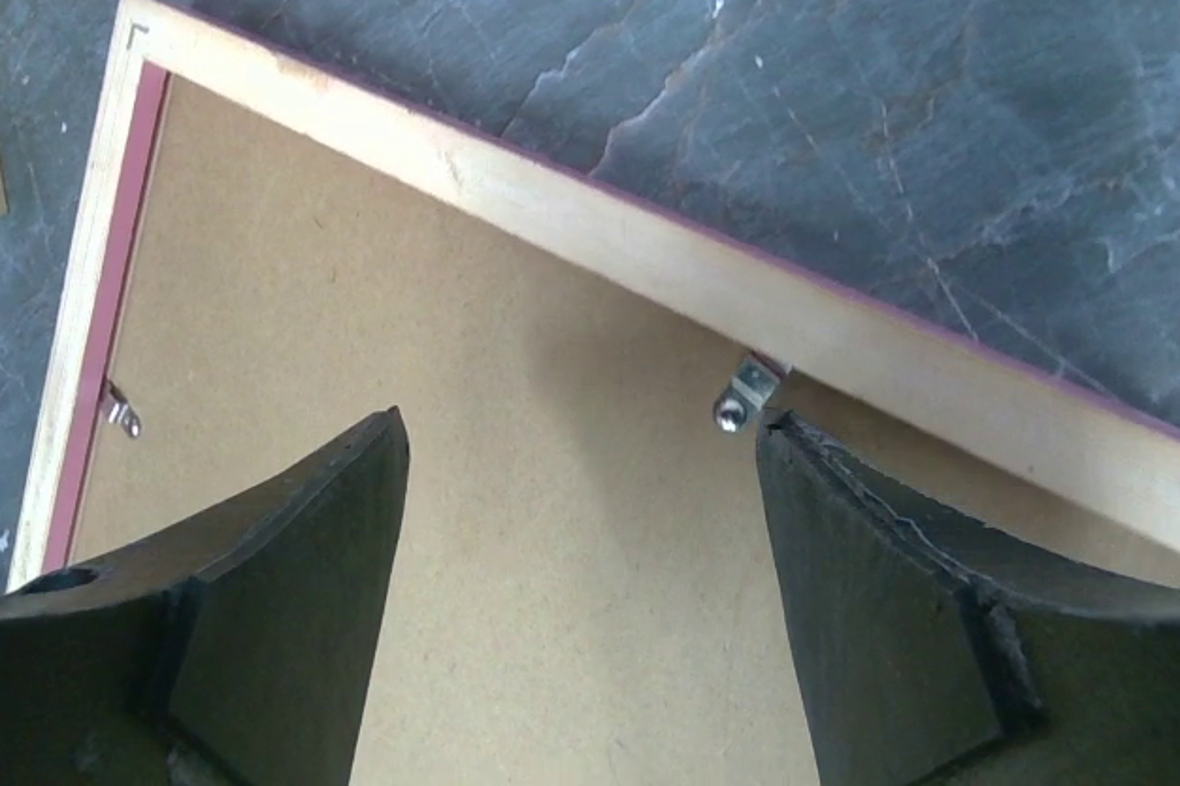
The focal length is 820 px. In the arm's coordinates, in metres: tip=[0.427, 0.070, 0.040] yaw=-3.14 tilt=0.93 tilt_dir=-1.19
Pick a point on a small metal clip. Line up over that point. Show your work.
Small metal clip: pixel (762, 372)
Spot straight below the gripper: (641, 409)
Offset right in the picture ≈ 0.027 m
Offset up in the picture ≈ 0.009 m
Picture right, in the arm's axes = (cos(yaw), sin(yaw)) = (cos(-3.14), sin(-3.14)) = (-1.000, -0.002)
Picture up, in the arm's axes = (-sin(yaw), cos(yaw)) = (0.002, -1.000)
Move = offset right * picture right + offset up * picture up = 0.027 * (-1.000, -0.002) + 0.009 * (0.002, -1.000) = (-0.027, -0.009) m
Target = tip + move = (0.427, 0.070) + (-0.027, -0.009) = (0.400, 0.061) m
Distance to move = sqrt((-0.027)^2 + (-0.009)^2) = 0.028 m
Already lined up (within 0.02 m)? 0.028 >= 0.02, so no
